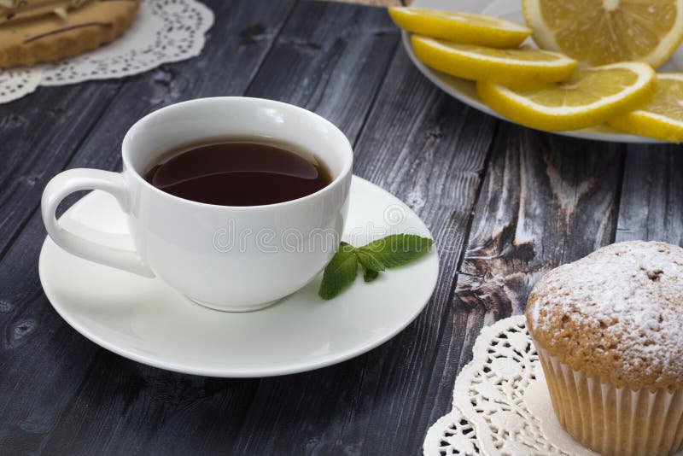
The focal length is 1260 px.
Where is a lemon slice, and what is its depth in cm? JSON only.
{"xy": [574, 97], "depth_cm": 57.5}
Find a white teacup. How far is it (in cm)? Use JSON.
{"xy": [213, 230], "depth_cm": 41.6}
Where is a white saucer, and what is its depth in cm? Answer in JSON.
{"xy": [251, 333], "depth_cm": 43.4}
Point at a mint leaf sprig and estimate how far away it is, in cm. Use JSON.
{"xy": [370, 260], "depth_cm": 46.2}
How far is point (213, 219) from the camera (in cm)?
41.4
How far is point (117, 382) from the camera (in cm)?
42.9
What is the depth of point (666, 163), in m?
0.579
